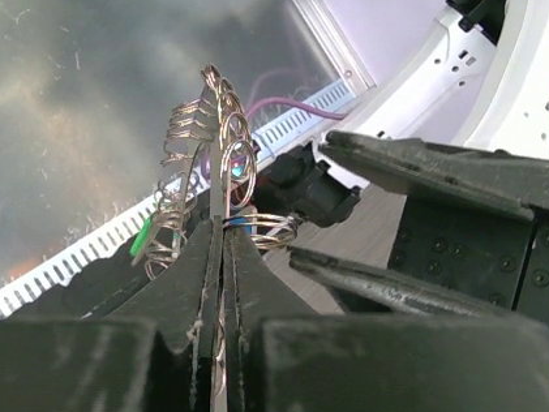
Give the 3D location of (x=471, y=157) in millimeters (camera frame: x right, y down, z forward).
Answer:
(61, -15, 163)

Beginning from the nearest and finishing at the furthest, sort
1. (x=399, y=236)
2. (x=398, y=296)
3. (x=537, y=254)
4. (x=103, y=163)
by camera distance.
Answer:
1. (x=398, y=296)
2. (x=537, y=254)
3. (x=399, y=236)
4. (x=103, y=163)

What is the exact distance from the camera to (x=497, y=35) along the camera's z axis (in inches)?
18.11

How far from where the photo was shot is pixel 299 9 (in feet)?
2.607

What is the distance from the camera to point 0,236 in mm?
483

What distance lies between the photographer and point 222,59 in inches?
26.99

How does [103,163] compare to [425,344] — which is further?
[103,163]

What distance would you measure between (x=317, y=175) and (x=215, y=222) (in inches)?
15.97

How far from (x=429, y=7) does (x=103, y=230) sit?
0.530 meters

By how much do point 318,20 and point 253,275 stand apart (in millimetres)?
776

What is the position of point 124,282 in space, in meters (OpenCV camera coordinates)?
(-0.162, 0.082, 0.543)

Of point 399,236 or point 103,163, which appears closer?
point 399,236

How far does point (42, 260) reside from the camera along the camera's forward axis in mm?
501

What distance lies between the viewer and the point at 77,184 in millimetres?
537

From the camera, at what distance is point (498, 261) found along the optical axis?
0.197 meters

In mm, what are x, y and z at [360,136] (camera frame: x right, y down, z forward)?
(26, -22, 158)

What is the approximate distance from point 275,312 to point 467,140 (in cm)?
30.2

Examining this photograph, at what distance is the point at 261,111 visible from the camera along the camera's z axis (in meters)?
0.702

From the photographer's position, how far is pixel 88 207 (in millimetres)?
538

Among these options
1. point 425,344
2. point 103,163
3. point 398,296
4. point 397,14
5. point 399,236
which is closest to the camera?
point 425,344

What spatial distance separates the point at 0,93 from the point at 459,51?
460 millimetres

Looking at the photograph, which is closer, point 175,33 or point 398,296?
point 398,296

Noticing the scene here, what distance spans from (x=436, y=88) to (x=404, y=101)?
3.0cm
